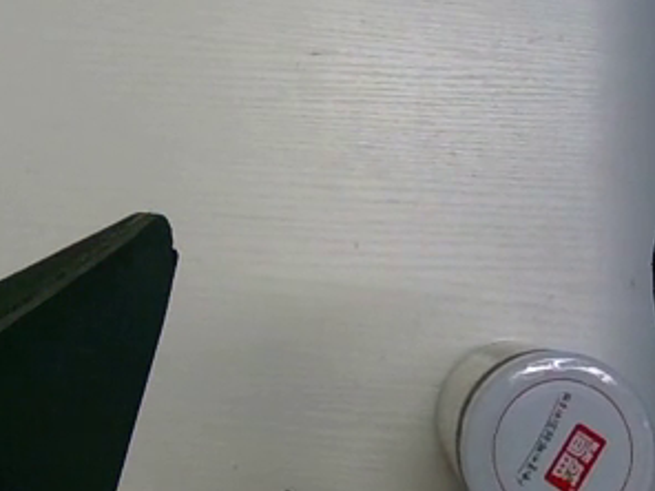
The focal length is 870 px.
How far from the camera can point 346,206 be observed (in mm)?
375

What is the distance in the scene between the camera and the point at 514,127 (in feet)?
1.232

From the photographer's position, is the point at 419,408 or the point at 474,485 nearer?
the point at 474,485

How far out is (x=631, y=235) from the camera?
37.0 centimetres

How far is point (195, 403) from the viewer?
1.219ft

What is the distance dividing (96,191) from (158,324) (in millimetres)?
236

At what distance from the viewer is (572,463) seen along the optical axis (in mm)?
271

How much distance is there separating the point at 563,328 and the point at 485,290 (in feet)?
0.121

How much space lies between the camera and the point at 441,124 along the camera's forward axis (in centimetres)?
37.6

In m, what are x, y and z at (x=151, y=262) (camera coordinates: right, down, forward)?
(-0.028, 0.002, 0.149)

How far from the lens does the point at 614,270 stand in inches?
14.54

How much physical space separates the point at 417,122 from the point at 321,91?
0.144ft

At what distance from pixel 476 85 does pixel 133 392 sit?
0.884 feet

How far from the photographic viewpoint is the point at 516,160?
0.374 metres

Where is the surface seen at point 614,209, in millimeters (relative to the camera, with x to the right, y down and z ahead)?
(126, -16, 371)

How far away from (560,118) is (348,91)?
95mm

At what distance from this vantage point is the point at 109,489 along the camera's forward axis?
0.137 metres

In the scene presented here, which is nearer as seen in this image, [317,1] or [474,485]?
[474,485]

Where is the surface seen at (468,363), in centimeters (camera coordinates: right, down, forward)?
(5.6, 4.6, 34.5)

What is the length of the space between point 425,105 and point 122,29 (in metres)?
0.136
